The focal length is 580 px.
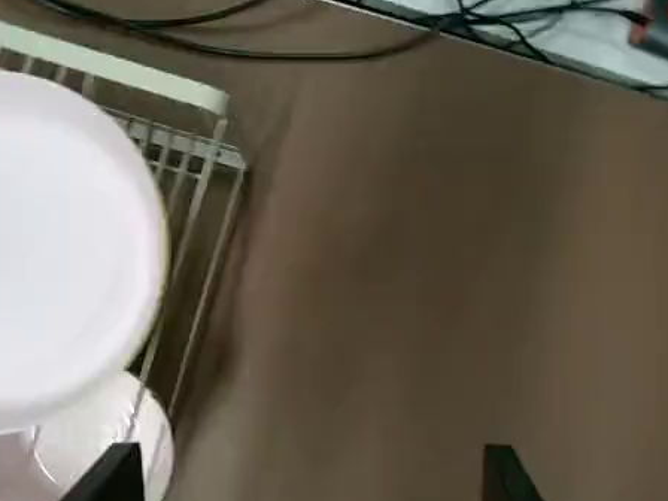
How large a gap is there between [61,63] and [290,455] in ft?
1.116

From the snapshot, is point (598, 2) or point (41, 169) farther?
point (598, 2)

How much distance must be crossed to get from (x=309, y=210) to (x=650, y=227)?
0.308 metres

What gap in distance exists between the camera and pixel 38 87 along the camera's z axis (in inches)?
11.61

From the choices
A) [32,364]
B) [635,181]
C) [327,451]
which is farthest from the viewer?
[635,181]

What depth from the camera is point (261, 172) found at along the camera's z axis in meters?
0.494

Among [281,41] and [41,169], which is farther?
[281,41]

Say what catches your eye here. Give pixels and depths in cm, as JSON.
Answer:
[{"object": "bigger white plate", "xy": [11, 251], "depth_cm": 30.3}, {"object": "pink plate", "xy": [84, 449], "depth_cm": 38.8}]

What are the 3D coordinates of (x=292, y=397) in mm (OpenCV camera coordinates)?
(-34, 124, 485)

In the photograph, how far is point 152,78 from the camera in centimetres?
29.9

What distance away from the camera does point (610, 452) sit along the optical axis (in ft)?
1.640

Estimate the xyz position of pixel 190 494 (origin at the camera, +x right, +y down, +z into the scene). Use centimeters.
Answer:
(-11.9, 20.2, 47.5)

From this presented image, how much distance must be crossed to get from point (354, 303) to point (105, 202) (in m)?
0.244

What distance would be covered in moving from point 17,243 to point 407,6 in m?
0.373

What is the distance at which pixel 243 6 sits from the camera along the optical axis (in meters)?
0.497

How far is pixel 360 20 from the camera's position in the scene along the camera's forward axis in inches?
19.96

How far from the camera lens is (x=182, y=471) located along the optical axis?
475mm

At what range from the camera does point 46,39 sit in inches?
11.73
